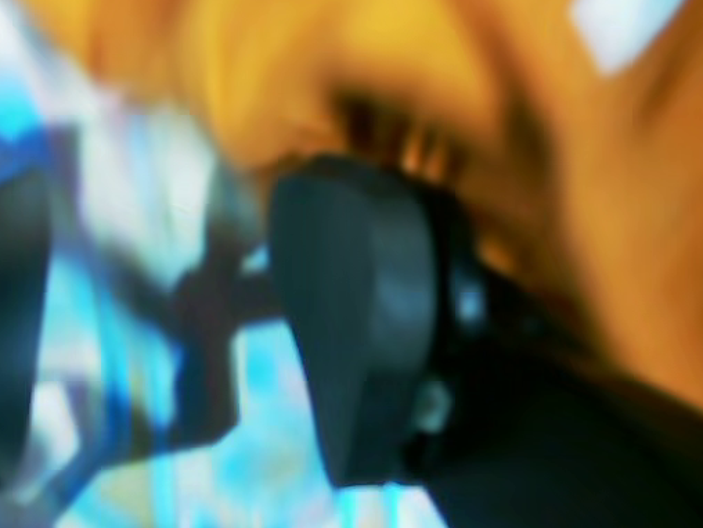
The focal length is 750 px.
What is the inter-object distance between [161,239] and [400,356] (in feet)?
0.196

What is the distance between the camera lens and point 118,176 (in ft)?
0.404

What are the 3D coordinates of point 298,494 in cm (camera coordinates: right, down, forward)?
(-1.1, 4.7, 15.4)

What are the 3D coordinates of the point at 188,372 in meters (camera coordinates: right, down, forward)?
(-0.030, 0.020, 0.137)

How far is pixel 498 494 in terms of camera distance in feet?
0.277

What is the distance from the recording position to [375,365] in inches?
3.41

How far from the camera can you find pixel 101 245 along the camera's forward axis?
124mm

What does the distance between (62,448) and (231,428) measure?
0.106 feet

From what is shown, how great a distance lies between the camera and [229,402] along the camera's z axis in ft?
0.466

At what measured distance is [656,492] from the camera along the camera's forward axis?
0.065 meters

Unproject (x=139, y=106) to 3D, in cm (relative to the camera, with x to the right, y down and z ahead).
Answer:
(-3.5, -2.6, 11.9)

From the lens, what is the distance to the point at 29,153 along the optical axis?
11.6 cm

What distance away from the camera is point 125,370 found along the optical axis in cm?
13.1

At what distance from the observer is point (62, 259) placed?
0.122 m

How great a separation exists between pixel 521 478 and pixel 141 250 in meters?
0.075
